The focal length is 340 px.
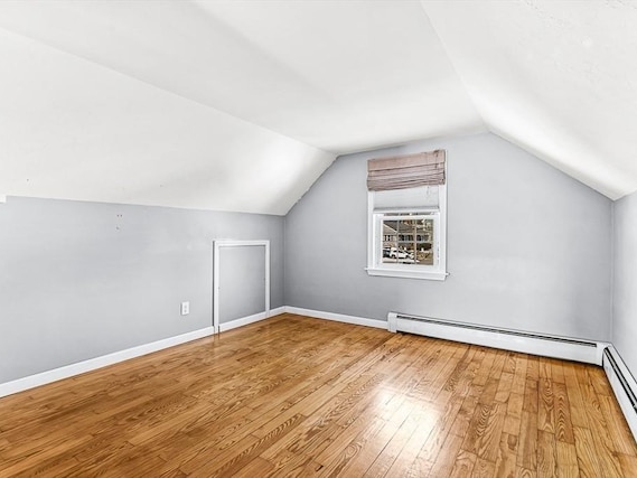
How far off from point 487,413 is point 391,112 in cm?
239

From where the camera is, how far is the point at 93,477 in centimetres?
169

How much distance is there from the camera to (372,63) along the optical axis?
2.06 meters

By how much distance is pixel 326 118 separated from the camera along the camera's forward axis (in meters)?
3.06

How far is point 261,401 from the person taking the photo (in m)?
2.43

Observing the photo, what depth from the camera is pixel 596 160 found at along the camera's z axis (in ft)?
6.86

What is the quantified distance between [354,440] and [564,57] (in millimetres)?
2044

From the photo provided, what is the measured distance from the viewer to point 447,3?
134 centimetres

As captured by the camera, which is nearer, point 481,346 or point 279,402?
point 279,402

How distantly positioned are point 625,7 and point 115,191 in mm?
3389

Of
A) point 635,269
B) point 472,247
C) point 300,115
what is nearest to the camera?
point 635,269

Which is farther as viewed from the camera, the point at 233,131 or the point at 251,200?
the point at 251,200

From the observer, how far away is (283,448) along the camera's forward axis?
74.4 inches

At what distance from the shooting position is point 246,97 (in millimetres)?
2581

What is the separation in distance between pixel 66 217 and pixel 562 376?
4.29 m

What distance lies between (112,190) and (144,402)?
5.80 ft

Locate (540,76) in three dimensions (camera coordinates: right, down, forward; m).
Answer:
(0.93, -0.68, 1.41)

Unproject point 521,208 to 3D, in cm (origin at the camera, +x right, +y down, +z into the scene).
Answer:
(203, -30, 336)

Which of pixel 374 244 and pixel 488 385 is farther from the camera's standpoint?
pixel 374 244

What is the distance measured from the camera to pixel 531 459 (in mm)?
1757

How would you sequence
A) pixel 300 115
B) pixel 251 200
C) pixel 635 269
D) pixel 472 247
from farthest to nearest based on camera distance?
pixel 251 200, pixel 472 247, pixel 300 115, pixel 635 269

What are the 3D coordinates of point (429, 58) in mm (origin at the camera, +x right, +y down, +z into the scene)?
(656, -1063, 1997)

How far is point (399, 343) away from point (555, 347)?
4.76 ft
